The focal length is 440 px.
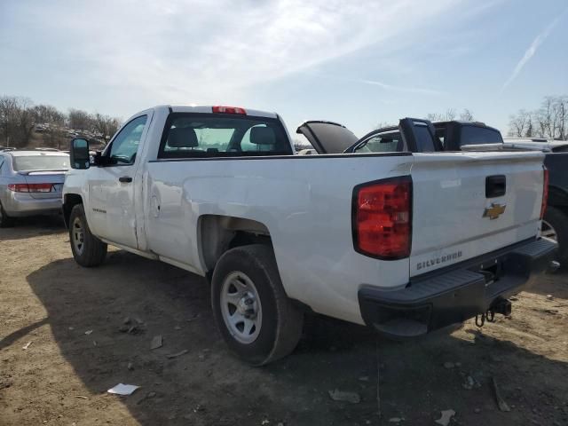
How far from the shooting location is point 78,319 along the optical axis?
166 inches

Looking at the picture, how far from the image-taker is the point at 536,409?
2.62 metres

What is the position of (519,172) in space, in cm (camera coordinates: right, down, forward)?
(161, -28, 299)

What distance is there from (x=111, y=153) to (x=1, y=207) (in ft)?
19.3

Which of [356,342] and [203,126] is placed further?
[203,126]

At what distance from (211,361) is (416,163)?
213 centimetres

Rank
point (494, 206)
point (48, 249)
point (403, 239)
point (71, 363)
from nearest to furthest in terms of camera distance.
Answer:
point (403, 239) < point (494, 206) < point (71, 363) < point (48, 249)

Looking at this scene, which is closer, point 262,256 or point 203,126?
point 262,256

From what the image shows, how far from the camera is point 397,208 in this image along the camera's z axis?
219 cm

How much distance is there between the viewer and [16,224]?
980cm

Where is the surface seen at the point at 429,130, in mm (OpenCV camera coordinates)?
(1931, -1086, 5781)

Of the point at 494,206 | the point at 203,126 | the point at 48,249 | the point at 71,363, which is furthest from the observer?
the point at 48,249

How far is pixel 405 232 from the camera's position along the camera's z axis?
2.23 meters

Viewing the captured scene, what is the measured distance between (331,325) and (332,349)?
1.44 ft

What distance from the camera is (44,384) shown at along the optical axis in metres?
3.05

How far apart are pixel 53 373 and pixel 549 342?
3824 mm

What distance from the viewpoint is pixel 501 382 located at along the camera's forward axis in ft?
9.54

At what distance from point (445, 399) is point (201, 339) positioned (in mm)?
1976

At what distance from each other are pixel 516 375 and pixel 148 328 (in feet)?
9.79

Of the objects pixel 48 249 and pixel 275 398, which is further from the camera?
pixel 48 249

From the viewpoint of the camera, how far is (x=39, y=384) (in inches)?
120

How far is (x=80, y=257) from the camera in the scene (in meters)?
6.00

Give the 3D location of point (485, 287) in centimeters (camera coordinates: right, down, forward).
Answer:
(118, 43, 256)
